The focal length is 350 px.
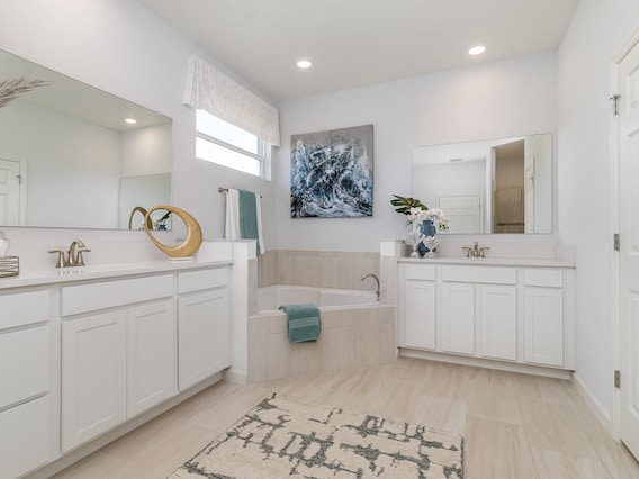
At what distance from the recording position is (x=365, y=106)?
12.8 ft

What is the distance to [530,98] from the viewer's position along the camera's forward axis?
328 cm

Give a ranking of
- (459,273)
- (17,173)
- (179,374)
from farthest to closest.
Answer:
(459,273)
(179,374)
(17,173)

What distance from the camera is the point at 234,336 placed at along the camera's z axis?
8.58ft

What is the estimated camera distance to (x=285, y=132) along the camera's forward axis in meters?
4.23

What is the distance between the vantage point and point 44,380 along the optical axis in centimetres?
142

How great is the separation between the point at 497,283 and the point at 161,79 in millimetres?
3088

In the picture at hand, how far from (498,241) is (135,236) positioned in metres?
3.15

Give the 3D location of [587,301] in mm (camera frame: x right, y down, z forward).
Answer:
(1788, 417, 2406)

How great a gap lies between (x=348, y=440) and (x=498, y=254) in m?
2.33

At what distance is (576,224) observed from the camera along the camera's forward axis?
2633mm

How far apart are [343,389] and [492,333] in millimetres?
1319

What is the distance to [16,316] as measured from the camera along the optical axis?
133 centimetres

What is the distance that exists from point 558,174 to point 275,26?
2.73m

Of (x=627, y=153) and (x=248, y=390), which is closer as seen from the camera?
(x=627, y=153)

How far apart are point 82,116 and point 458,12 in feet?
8.86

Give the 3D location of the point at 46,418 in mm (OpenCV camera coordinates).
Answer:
(-1150, 756, 1435)

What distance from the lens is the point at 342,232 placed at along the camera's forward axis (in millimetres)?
3989

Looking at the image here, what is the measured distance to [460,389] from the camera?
2560 millimetres

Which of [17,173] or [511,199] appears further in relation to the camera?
[511,199]

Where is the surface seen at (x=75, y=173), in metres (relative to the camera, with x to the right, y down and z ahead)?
(-1.47, -0.40, 2.06)

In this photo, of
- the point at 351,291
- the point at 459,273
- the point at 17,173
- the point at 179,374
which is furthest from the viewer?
the point at 351,291
